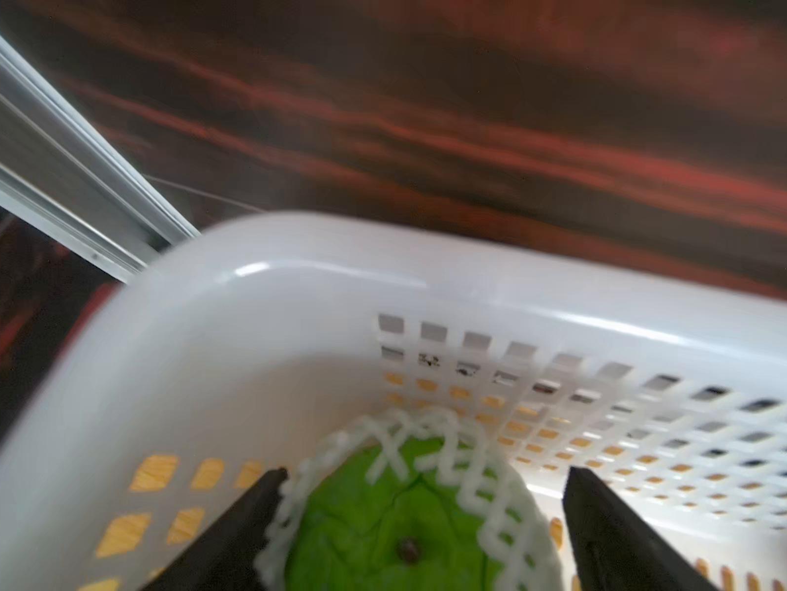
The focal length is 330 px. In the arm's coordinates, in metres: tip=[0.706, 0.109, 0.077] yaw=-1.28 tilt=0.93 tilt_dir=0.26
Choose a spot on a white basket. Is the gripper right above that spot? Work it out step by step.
White basket: pixel (756, 372)
Spot straight below the gripper: (422, 486)
Error right in the picture ≈ 0.062 m
Error up in the picture ≈ 0.019 m
Picture right, in the arm's axes = (cos(yaw), sin(yaw)) = (cos(-1.28), sin(-1.28)) = (0.287, -0.958)
Picture up, in the arm's axes = (-sin(yaw), cos(yaw)) = (0.958, 0.287)
Move = error right * picture right + error up * picture up = 0.062 * (0.287, -0.958) + 0.019 * (0.958, 0.287) = (0.036, -0.054) m
New position = tip + move = (0.706, 0.109) + (0.036, -0.054) = (0.742, 0.055) m
Distance to move = sqrt(0.036^2 + (-0.054)^2) = 0.065 m
Lined up (within 0.02 m)? 0.065 >= 0.02, so no
